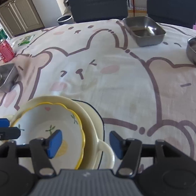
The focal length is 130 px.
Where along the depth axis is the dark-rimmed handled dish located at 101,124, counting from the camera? 215mm
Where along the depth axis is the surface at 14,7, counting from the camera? 1675mm
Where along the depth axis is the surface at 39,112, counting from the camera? 234mm
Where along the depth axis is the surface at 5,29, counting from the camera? 2078mm
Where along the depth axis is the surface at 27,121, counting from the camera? 228mm
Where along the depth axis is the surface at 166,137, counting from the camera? 224mm
